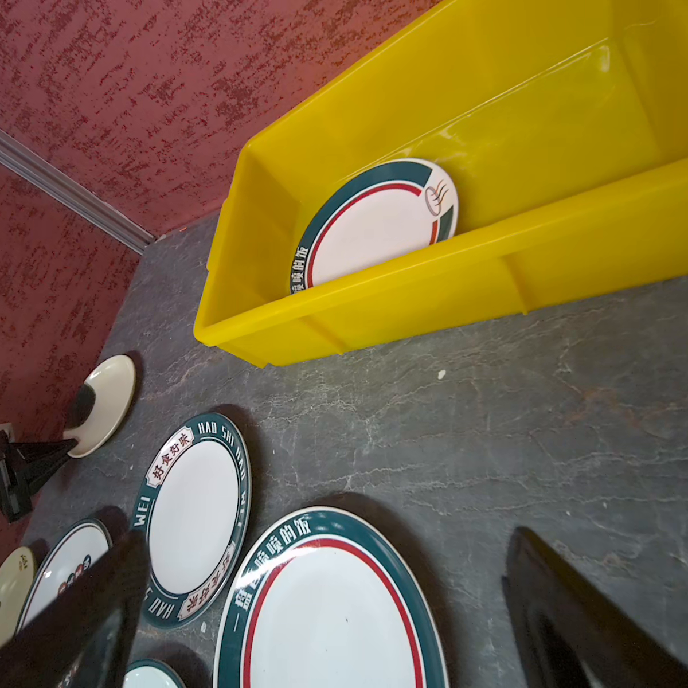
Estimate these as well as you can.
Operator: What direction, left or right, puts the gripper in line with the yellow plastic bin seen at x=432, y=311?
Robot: right
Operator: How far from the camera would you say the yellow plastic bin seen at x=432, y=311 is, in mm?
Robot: 286 millimetres
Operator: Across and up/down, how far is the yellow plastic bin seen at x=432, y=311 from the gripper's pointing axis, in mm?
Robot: right by 81 millimetres, then down by 23 millimetres
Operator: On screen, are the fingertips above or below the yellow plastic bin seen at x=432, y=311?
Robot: below
